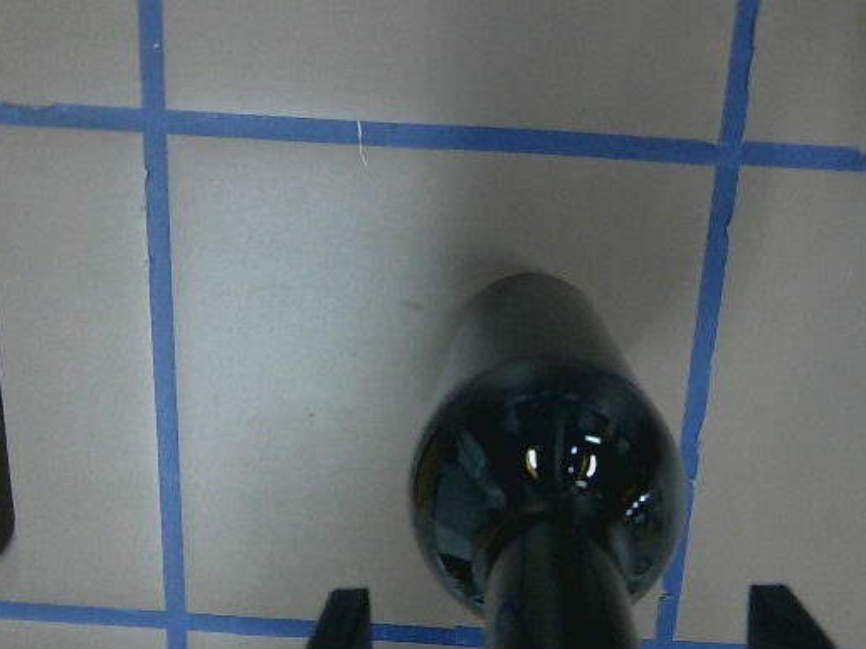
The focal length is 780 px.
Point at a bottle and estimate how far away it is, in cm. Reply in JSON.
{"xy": [549, 491], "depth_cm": 17.5}
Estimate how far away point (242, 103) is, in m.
0.325
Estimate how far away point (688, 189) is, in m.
0.331
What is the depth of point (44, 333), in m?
0.351
